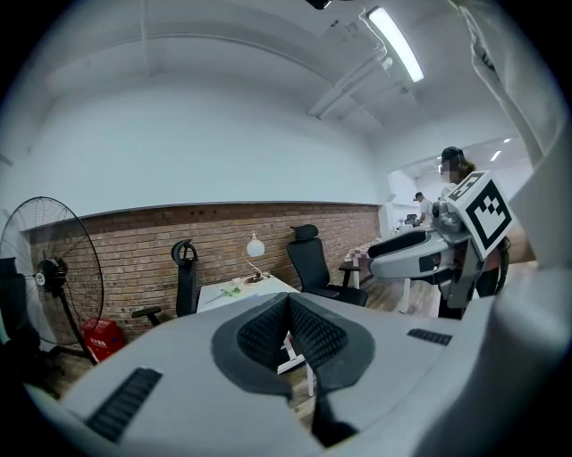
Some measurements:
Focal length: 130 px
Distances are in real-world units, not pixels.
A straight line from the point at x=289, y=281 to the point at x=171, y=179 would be 5 feet long.
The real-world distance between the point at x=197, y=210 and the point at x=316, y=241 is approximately 4 feet.
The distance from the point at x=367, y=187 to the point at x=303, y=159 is 5 feet.
